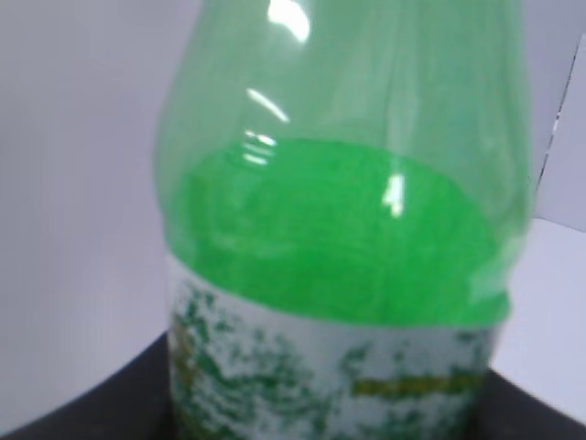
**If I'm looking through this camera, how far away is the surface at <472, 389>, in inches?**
3.0

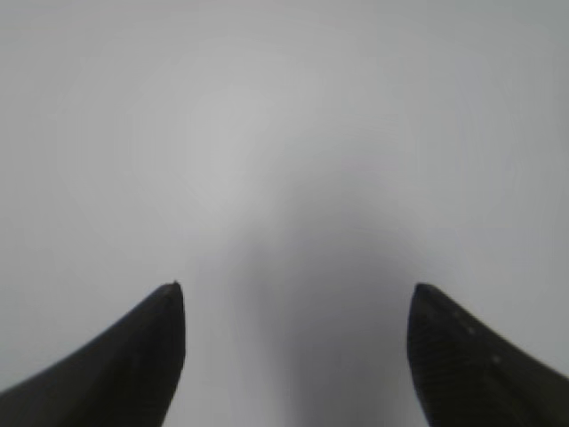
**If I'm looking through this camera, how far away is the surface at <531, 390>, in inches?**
2.8

